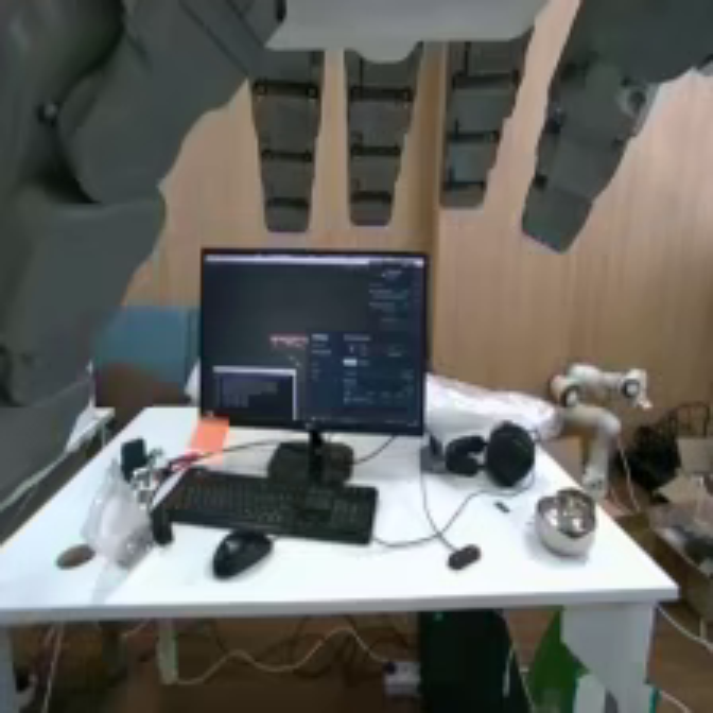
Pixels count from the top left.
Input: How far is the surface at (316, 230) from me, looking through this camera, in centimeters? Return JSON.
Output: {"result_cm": 260.1}
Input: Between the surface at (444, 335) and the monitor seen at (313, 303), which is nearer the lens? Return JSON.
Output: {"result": "monitor seen at (313, 303)"}
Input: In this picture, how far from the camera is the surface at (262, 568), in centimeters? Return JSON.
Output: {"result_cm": 75.4}
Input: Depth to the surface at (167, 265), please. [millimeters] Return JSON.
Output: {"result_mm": 2595}
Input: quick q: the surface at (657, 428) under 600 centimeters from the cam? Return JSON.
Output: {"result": true}
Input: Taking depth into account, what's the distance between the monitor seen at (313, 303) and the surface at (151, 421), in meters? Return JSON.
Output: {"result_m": 0.630}
